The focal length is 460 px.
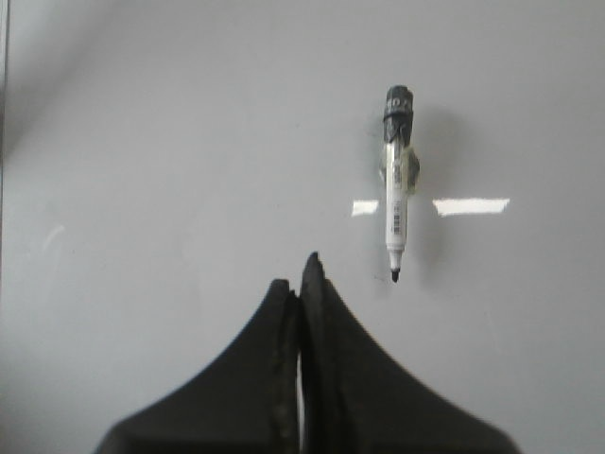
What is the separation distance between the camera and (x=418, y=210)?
35.2 cm

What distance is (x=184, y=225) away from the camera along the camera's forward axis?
358mm

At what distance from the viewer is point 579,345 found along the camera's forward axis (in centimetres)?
34.0

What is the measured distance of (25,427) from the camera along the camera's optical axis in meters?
0.34

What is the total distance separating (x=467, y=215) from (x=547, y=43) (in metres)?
0.15

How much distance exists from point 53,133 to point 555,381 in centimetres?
42.4

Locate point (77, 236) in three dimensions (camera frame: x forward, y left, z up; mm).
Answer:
(360, 175, -24)

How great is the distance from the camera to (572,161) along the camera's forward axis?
35.1cm

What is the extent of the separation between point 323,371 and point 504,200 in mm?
310

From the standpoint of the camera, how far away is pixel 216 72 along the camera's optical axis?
0.37m

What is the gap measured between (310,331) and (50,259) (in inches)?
12.78

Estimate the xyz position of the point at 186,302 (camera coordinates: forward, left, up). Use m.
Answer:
(0.353, 0.089, -0.073)

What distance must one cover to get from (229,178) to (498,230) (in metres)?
0.21

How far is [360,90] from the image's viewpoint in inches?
14.30

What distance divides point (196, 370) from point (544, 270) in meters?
0.27

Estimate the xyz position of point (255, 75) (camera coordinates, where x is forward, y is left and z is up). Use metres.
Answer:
(0.368, 0.038, 0.104)

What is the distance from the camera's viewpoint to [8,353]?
35.2 cm

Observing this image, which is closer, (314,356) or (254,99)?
(314,356)

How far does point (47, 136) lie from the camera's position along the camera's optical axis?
0.37 metres

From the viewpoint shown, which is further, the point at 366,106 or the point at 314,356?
the point at 366,106

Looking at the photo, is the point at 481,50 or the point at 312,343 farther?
the point at 481,50
